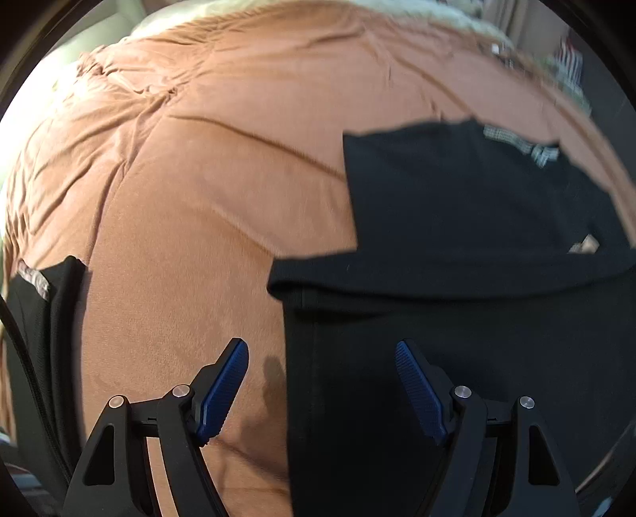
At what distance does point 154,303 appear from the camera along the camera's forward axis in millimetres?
148

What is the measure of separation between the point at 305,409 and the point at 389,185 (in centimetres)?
15.8

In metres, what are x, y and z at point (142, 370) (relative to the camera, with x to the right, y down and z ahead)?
(-0.126, 0.068, 0.130)

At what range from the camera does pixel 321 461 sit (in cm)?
10.8

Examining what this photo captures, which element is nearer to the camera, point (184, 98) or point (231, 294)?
point (231, 294)

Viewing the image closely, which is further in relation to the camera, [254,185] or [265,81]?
[265,81]

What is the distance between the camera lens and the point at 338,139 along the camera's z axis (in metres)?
0.195

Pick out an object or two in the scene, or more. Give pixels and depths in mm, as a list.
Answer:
- orange bedspread [198, 198]: 179 mm
- black T-shirt [456, 191]: 161 mm

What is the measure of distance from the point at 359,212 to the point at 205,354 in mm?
136

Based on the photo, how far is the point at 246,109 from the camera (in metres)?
0.228

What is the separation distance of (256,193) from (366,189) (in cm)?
8.3

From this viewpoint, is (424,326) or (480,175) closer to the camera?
(424,326)

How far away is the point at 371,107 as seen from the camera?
217mm

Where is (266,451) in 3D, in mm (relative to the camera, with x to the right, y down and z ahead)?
(-31, 102, 112)

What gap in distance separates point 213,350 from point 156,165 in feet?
0.705

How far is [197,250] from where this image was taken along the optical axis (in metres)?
0.160

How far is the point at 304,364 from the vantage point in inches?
5.09

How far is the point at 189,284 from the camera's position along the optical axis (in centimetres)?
15.1
